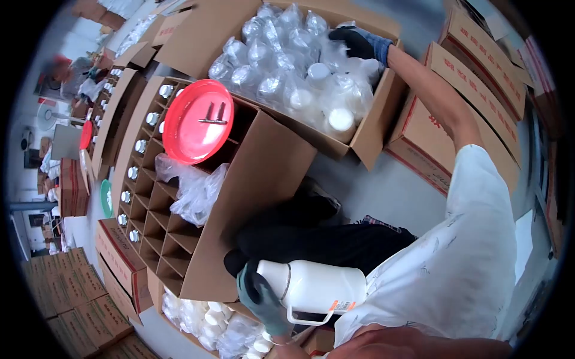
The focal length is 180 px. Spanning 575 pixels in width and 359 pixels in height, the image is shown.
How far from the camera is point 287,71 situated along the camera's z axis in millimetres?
558

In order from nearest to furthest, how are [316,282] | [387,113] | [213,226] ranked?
[316,282], [213,226], [387,113]

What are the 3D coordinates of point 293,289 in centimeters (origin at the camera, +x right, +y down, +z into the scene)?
(1.1, 21.9, 31.5)

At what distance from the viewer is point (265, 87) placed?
584 millimetres

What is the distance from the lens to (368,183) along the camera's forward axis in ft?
2.424

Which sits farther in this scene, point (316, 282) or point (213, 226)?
point (213, 226)

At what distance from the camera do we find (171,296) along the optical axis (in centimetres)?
67.8

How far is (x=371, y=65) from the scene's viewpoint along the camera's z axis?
52.5 cm

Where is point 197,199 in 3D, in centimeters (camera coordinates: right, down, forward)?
(-23.6, 5.6, 43.5)

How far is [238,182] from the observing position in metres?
0.437

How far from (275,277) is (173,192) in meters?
0.387

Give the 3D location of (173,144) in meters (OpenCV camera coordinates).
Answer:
(-0.315, -0.094, 0.429)

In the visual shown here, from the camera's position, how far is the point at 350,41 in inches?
11.90

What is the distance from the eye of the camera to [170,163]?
0.362 m

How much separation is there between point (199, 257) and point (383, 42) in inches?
26.92

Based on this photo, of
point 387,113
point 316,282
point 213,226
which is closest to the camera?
point 316,282

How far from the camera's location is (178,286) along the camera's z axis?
0.447 m

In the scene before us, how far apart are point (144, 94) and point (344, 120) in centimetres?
83.3

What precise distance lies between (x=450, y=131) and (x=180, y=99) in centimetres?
64.1

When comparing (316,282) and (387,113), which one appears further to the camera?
(387,113)

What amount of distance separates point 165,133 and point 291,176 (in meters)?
0.382

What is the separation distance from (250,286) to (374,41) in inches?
21.03
